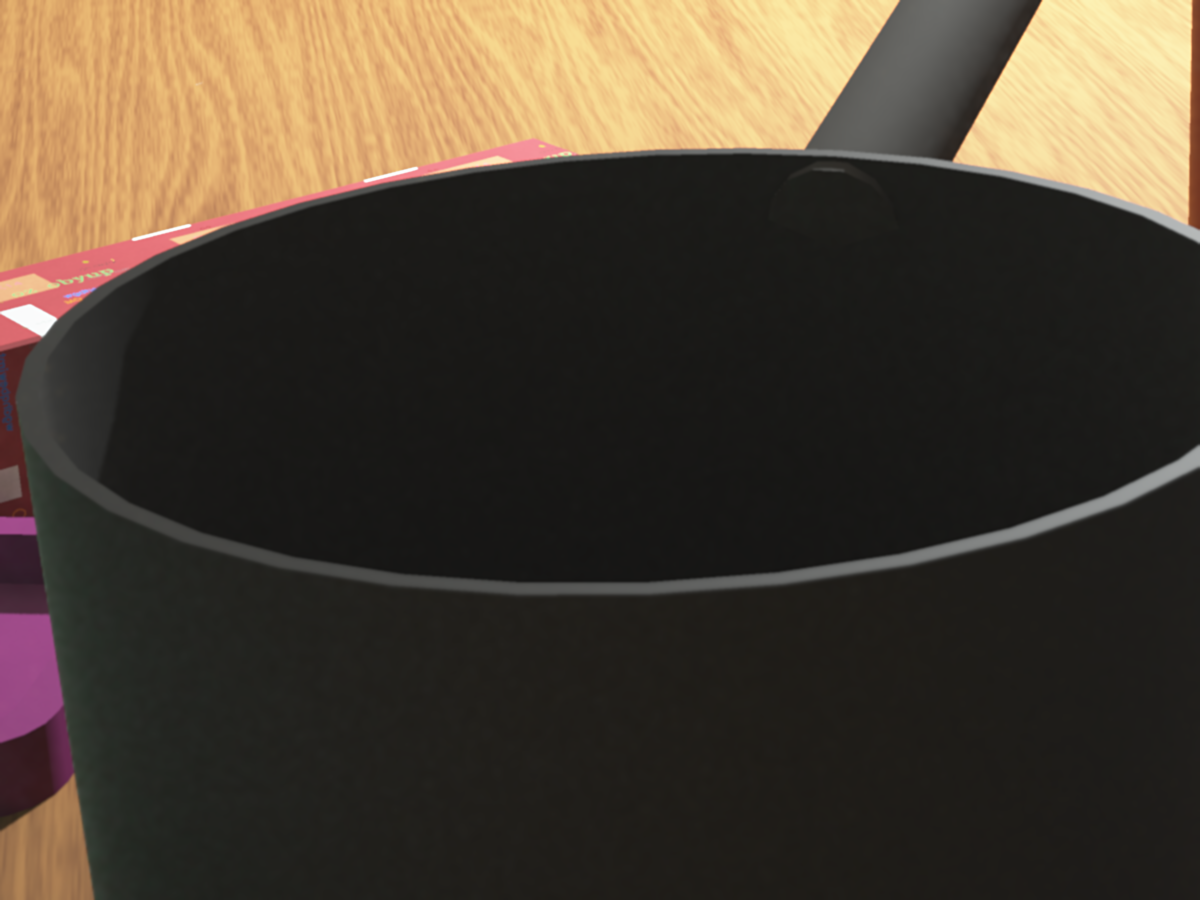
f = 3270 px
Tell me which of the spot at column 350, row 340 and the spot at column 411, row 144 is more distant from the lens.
The spot at column 411, row 144 is more distant.

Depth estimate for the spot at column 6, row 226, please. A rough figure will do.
32 inches from the camera.

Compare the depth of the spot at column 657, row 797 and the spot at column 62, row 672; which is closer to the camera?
The nearer one is the spot at column 657, row 797.

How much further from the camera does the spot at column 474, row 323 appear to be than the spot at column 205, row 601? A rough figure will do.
The spot at column 474, row 323 sits 5 inches further back.

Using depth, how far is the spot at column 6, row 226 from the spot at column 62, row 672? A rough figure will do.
Somewhere around 16 inches.

